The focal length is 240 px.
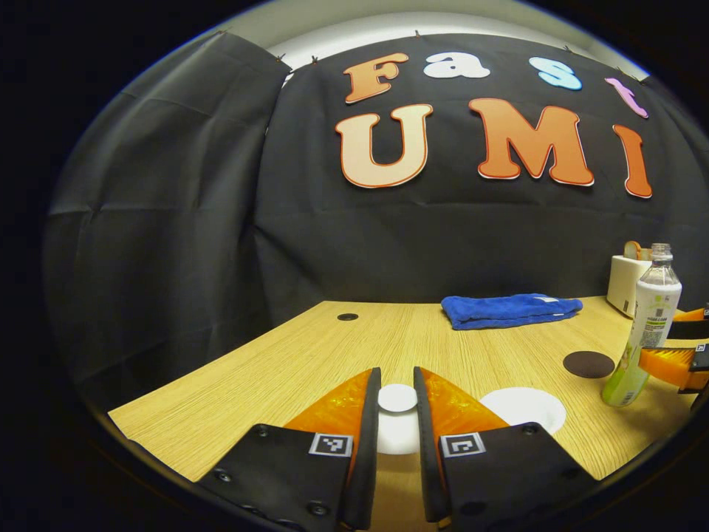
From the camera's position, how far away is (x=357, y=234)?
0.741 metres

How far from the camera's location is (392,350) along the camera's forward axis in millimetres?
430

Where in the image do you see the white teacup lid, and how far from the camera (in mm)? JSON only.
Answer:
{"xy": [397, 432], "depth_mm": 81}

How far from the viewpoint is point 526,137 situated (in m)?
0.447

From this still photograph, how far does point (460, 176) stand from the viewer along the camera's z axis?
0.578 m

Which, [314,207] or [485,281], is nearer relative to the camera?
[485,281]

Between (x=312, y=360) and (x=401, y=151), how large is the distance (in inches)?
26.87

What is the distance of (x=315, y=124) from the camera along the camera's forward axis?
759 mm

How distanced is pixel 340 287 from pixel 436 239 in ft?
1.192

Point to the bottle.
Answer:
(648, 325)

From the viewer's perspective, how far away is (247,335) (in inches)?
28.85

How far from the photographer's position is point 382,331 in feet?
1.750

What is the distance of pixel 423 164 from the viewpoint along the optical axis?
62.0 cm

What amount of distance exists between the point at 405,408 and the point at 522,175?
69.7cm

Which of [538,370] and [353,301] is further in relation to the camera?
[353,301]

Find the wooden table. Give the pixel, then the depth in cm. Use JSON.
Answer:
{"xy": [275, 369], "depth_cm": 36.3}

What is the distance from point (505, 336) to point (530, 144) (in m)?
0.604

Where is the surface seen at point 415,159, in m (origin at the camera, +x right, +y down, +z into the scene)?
(0.171, -0.365, 0.630)

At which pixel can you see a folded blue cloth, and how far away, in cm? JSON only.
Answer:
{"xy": [511, 310], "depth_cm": 46.9}

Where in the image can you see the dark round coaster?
(588, 364)

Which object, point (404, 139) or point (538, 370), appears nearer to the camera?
point (538, 370)

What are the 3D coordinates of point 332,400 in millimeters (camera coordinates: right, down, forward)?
(-14, 77, 103)
